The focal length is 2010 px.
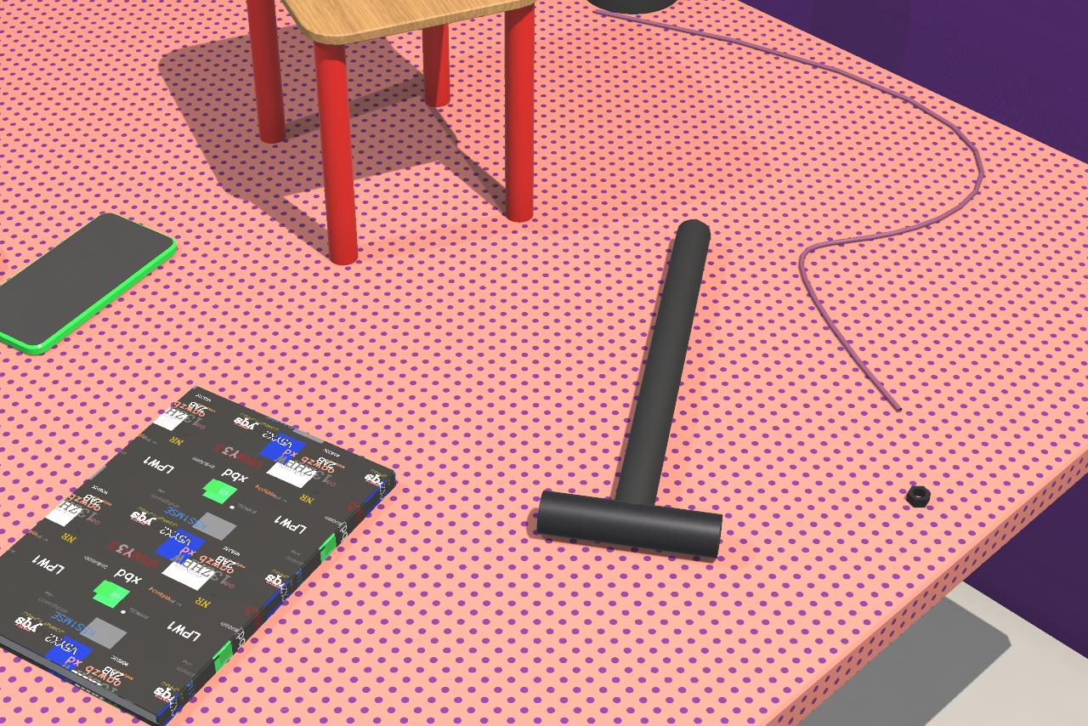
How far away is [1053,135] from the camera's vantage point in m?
1.86

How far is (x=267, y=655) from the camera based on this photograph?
1157 mm

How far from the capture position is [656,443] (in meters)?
1.26

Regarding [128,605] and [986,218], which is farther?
[986,218]

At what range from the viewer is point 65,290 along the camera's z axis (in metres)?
1.40

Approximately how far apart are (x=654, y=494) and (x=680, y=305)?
0.18m

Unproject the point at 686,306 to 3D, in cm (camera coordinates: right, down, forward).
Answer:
(9.7, -3.9, 137.2)

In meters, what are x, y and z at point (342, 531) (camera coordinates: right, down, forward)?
(-0.123, 0.103, 1.223)

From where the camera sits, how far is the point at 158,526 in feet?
4.00

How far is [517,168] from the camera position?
145.5 cm

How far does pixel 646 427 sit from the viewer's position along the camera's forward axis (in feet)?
4.18

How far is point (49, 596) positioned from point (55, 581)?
0.49 inches

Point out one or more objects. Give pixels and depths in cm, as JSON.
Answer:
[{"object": "book", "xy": [179, 552], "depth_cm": 120.2}, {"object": "nut", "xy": [916, 493], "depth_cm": 126.2}]

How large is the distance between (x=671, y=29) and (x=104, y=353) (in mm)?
594

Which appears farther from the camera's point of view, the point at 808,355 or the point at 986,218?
the point at 986,218

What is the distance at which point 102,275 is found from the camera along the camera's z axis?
55.84 inches

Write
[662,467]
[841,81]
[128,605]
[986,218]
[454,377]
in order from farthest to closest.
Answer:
1. [841,81]
2. [986,218]
3. [454,377]
4. [662,467]
5. [128,605]

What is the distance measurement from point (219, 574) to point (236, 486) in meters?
0.07
